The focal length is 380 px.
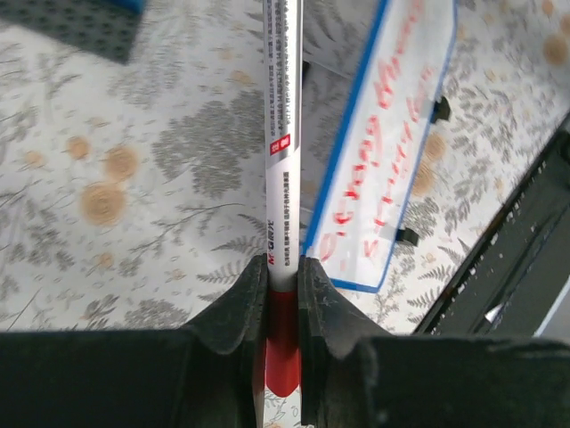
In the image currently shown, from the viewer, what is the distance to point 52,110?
347 millimetres

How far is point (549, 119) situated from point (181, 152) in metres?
0.449

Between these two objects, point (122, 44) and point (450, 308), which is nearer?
point (122, 44)

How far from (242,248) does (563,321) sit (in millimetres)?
415

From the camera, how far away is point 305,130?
40.1 cm

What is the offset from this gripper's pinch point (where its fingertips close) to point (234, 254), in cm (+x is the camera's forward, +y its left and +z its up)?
(23.2, 5.1, -2.0)

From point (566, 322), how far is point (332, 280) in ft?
1.310

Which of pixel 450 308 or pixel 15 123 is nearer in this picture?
pixel 15 123

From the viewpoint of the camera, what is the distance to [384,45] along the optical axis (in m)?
0.235

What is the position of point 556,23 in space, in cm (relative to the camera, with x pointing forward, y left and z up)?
(47.7, -34.6, 24.3)

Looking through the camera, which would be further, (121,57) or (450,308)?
(450,308)

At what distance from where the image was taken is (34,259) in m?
0.342

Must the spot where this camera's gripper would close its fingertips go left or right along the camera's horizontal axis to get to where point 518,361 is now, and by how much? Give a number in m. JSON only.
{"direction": "right", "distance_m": 0.018}

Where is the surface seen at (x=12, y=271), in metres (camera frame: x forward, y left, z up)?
(0.338, 0.239, -0.050)

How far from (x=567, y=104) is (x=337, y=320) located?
554mm

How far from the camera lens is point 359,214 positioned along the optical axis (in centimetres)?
27.1

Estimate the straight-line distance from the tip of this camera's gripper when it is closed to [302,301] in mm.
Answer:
54

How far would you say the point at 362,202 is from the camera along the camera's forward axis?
0.885 ft

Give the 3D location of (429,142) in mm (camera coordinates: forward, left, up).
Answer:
(434, -166, 82)

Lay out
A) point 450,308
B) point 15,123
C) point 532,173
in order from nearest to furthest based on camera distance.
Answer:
1. point 15,123
2. point 450,308
3. point 532,173

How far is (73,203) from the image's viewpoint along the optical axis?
13.76 inches

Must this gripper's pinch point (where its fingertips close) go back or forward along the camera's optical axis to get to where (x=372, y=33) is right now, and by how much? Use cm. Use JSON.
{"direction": "forward", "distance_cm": 7.1}

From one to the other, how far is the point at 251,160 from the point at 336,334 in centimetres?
32.5

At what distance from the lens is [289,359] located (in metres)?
0.124

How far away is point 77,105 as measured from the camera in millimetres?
352

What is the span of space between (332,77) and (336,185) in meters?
0.228

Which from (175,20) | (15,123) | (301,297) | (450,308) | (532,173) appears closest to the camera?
(301,297)
